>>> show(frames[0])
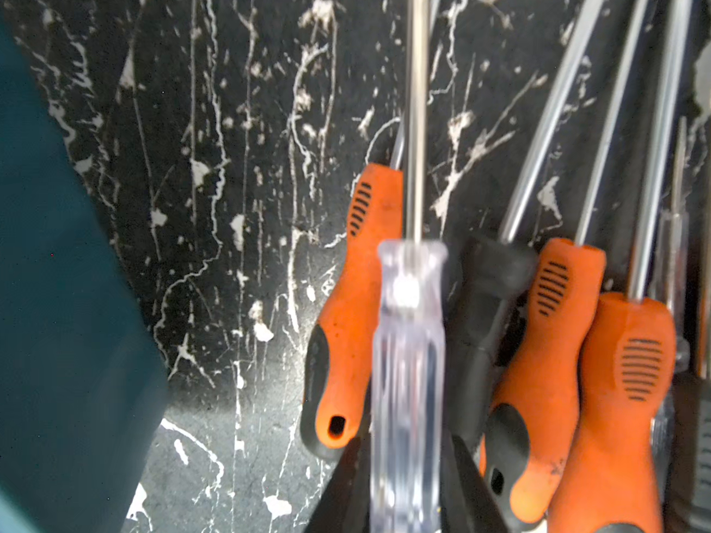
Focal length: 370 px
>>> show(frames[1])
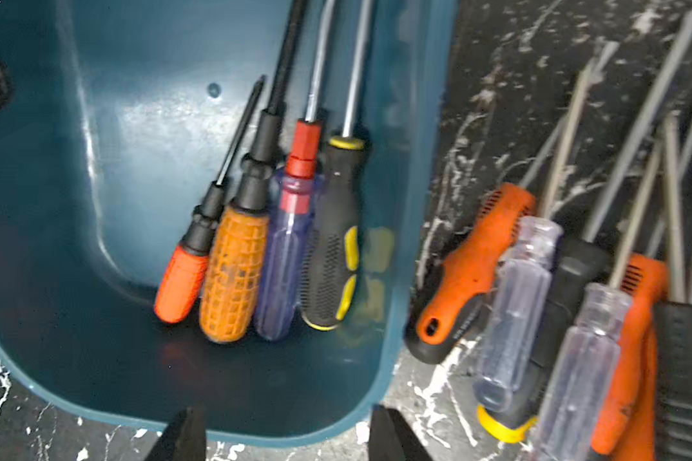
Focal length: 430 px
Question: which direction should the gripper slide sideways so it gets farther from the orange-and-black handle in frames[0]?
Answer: left

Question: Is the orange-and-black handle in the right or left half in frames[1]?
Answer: right

